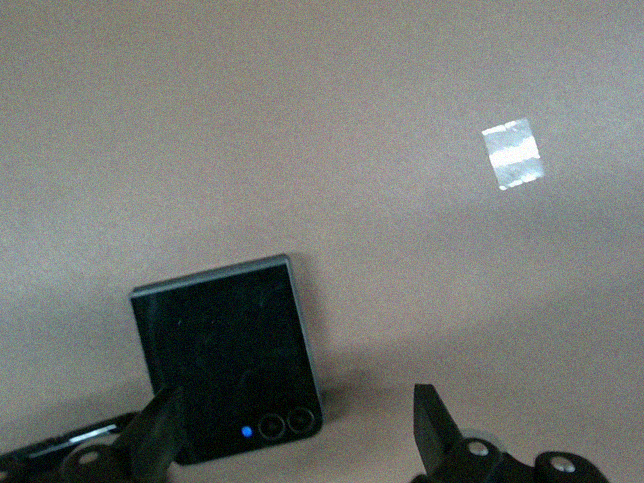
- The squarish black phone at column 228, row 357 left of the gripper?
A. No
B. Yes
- B
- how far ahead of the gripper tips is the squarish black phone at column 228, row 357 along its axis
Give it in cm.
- 1.0 centimeters
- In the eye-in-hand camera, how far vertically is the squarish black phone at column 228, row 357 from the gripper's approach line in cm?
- up by 1.1 centimeters
